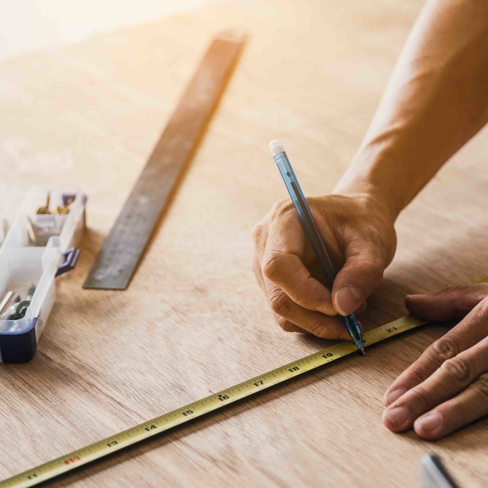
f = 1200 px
Can I get the width of the metal ruler @ <164, 168>, in mm?
=> 28 millimetres
